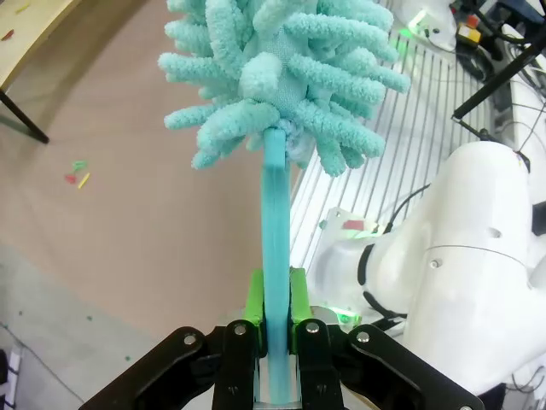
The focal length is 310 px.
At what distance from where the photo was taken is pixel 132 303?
1.268 feet

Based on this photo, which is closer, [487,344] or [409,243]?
[487,344]

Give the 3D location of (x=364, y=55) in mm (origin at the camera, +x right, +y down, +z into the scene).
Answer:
(31, -53, 94)

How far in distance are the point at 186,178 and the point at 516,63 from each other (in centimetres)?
60.8

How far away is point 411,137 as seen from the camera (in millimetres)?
687

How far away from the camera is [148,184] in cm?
42.6

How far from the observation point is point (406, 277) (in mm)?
329

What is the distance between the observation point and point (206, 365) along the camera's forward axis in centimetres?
9.7

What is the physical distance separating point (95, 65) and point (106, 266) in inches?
14.22

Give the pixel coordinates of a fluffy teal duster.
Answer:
(281, 69)

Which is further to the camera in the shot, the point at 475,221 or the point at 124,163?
the point at 124,163

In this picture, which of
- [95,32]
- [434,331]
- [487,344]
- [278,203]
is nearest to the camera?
[278,203]

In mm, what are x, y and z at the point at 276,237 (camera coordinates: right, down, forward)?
(1, 9, 107)

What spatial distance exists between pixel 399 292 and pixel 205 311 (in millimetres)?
254

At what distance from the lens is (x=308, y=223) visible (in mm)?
603

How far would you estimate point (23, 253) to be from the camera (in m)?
0.369

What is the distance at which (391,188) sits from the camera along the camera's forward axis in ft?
2.120

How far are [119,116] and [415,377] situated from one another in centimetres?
50.9
